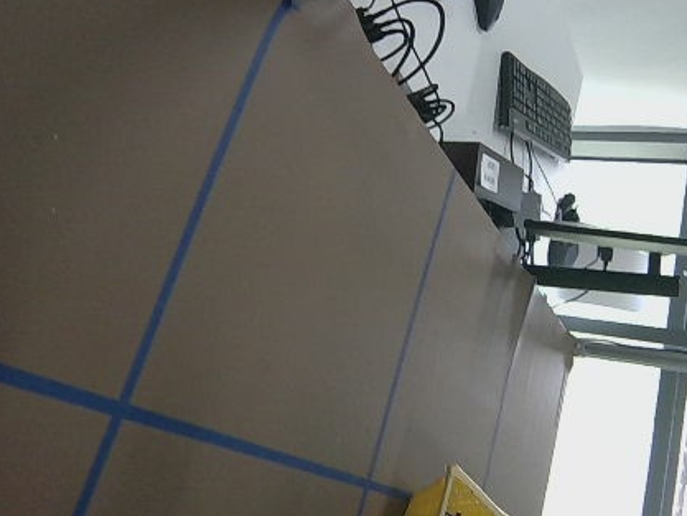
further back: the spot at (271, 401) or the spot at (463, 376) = the spot at (463, 376)
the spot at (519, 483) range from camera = 133.4 centimeters
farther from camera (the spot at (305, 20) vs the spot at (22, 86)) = the spot at (305, 20)
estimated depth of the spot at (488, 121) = 132.2 centimeters
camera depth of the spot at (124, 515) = 54.2 centimeters
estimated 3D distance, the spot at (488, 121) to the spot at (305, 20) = 73.5 centimeters
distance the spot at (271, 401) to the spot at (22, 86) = 34.1 centimeters
